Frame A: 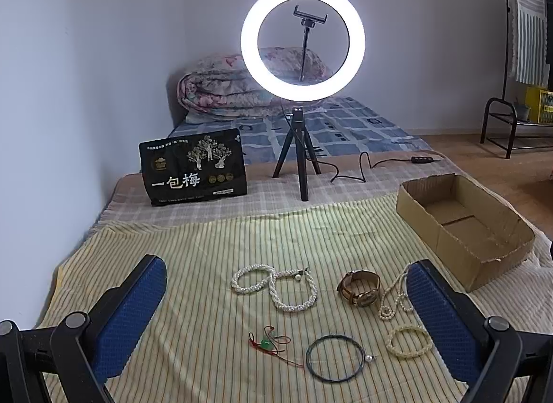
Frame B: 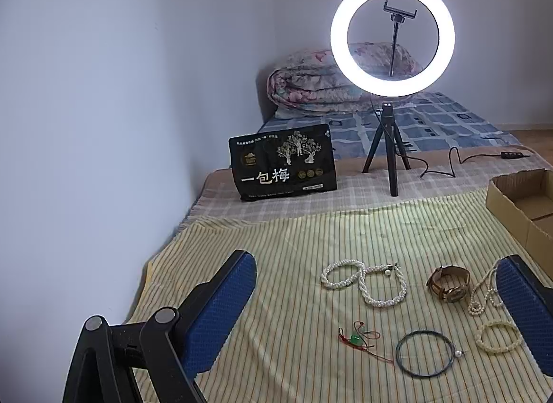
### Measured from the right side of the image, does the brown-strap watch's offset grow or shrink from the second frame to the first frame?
grow

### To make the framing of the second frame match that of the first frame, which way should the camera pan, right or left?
right

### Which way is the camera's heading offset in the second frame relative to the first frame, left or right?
left

